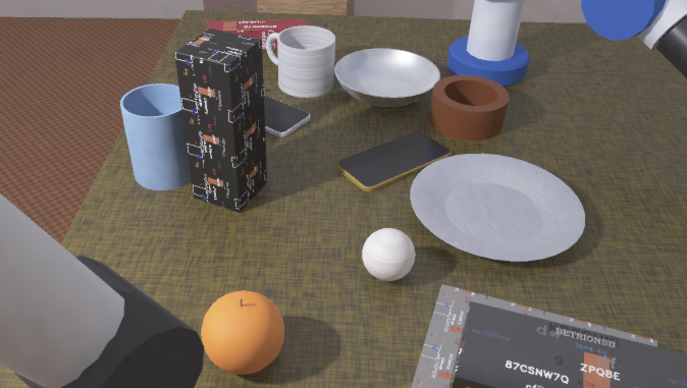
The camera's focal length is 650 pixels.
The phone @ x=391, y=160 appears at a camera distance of 0.88m.
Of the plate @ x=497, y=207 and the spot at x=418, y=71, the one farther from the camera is the spot at x=418, y=71.
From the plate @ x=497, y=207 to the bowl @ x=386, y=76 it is 0.35m.
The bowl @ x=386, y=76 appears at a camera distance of 1.07m.
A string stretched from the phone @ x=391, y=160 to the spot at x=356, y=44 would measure 0.38m.
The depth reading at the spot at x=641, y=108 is 1.03m.
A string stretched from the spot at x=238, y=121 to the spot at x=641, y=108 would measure 0.66m.
